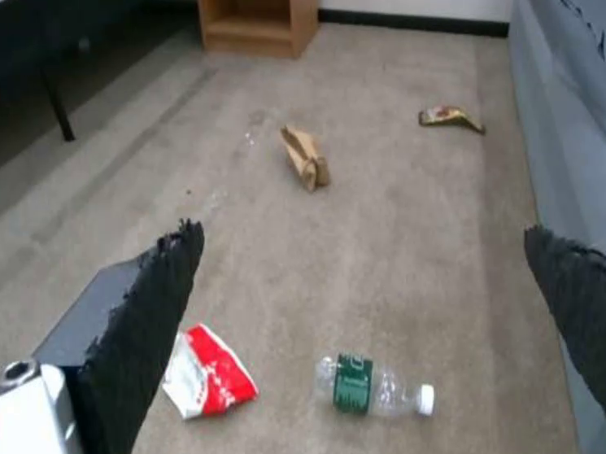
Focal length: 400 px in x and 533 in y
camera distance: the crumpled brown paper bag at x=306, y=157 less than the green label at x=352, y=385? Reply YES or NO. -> NO
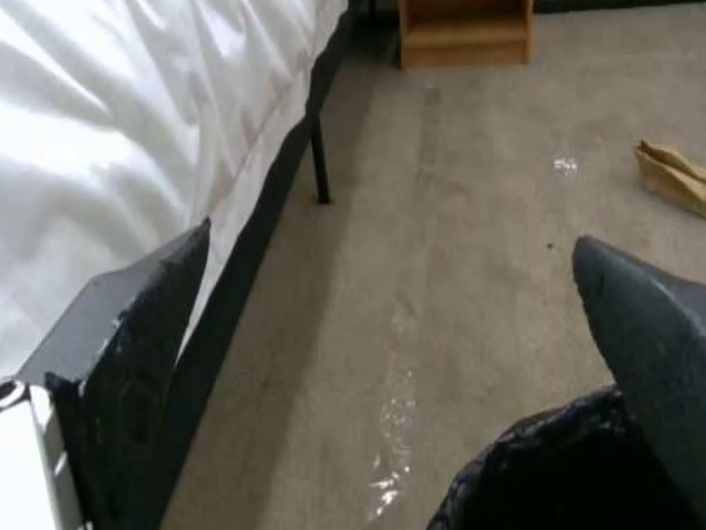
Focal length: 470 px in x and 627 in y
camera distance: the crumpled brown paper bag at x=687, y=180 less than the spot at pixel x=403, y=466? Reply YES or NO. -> NO
